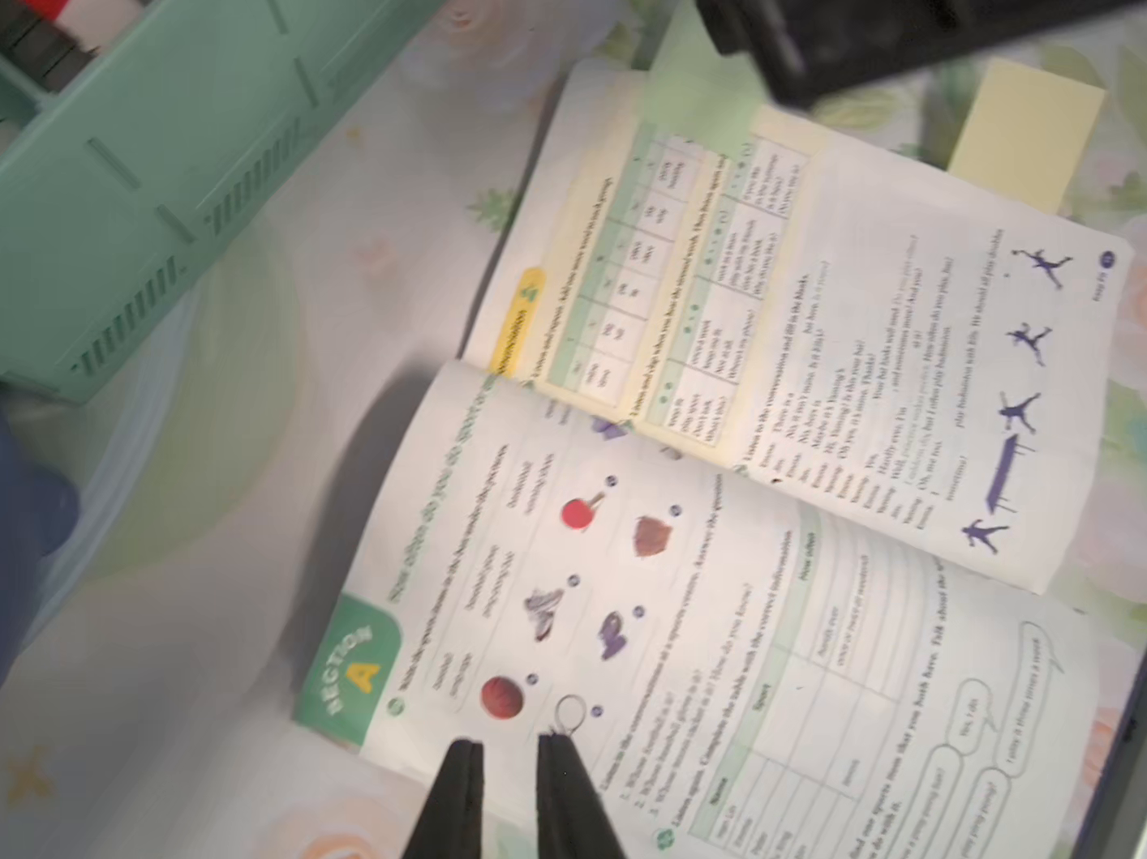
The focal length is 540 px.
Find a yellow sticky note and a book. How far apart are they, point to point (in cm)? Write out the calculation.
Yellow sticky note: at (1033, 113), depth ≈ 25.0 cm
Book: at (719, 528), depth ≈ 20.3 cm
Gap in the image plane ≈ 23.6 cm
Depth gap = 25.0 - 20.3 = 4.7 cm
Total distance = √(gap in the image plane² + depth gap²) = √(23.6² + 4.7²) = 24.1 cm
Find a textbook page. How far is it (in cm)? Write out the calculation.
Position in the image: (822, 707)
Opposite edges: (361, 544), (1058, 828)
Size in pixels = √((1058 - 361)² + (828 - 544)²) = 753 px
Actual size ≈ 27.3 cm
Distance = focal length × actual size / size in pixels = 540 × 27.3 / 753 = 19.6 cm
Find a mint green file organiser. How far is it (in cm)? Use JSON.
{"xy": [0, 221], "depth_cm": 16.2}
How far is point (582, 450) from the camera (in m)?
0.21
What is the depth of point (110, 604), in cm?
22.2
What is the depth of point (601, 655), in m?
0.19
